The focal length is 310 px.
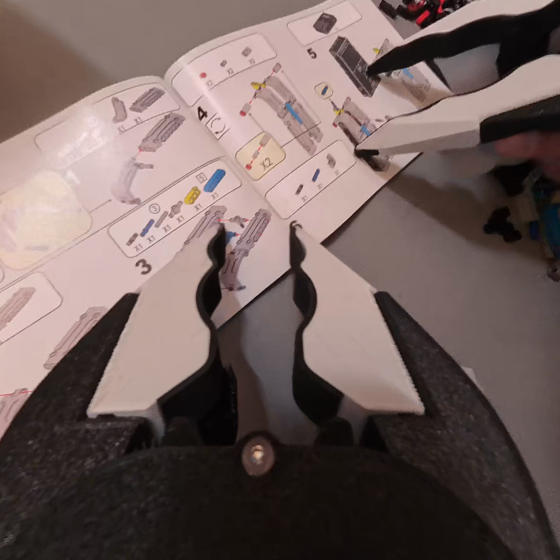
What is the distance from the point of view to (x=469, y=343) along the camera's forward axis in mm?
201

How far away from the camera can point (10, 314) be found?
0.386ft

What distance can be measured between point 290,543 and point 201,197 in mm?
138

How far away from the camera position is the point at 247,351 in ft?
0.51

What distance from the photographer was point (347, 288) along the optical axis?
0.10m

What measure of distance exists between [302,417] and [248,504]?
11.5cm

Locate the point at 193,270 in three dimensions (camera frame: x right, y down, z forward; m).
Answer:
(-0.029, -0.004, 0.101)

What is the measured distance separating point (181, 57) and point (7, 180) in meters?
0.11

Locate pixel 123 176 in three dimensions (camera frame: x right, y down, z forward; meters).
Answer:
(-0.076, -0.051, 0.140)

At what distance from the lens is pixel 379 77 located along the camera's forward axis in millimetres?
211

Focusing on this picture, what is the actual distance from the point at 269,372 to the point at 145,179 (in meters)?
0.11

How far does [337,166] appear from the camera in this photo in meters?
0.18

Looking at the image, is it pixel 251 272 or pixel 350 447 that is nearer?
pixel 350 447

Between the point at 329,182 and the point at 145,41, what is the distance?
133 millimetres

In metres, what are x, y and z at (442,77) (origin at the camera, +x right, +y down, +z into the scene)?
(0.126, -0.159, 0.234)

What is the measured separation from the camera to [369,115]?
0.652 ft

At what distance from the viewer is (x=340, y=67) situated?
19.8cm

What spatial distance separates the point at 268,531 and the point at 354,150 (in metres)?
0.19

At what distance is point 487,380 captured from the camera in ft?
0.66
